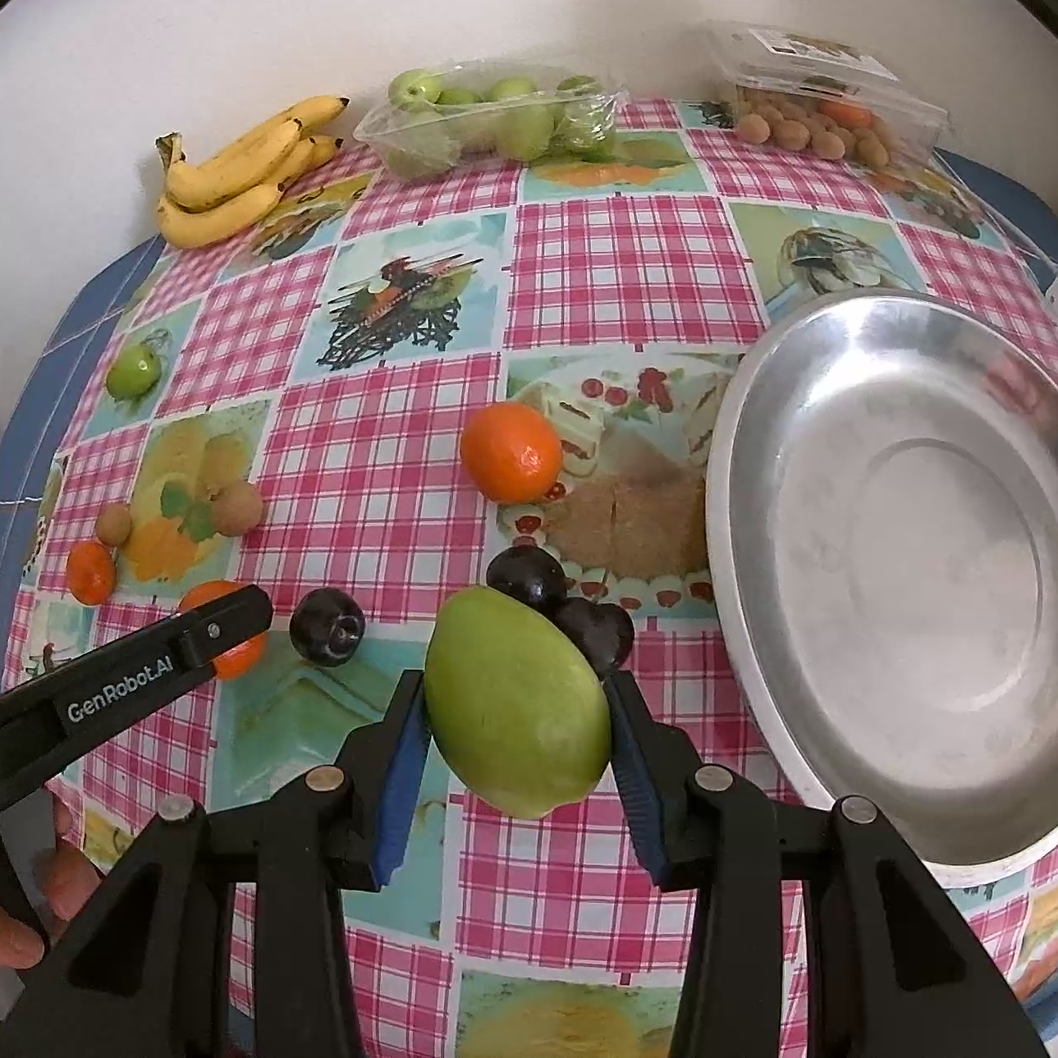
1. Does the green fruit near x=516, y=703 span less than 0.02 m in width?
no
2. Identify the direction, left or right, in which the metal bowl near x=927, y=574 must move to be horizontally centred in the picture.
left
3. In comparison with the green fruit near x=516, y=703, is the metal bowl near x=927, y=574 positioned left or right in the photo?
right
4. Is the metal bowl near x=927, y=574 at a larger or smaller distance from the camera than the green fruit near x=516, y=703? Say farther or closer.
farther
